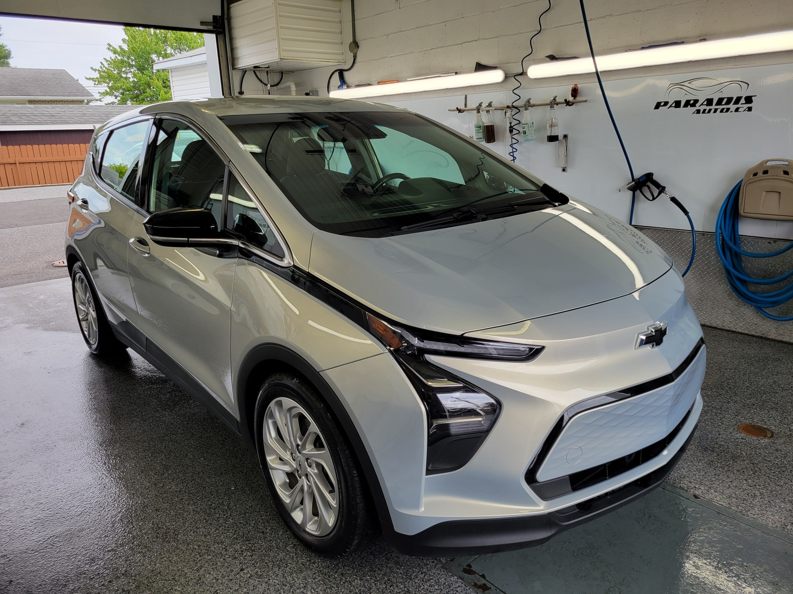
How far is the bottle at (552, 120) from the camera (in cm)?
445.1
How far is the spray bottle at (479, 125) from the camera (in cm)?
511.7
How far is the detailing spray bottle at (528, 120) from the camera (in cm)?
473.3
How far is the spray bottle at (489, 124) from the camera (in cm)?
491.9
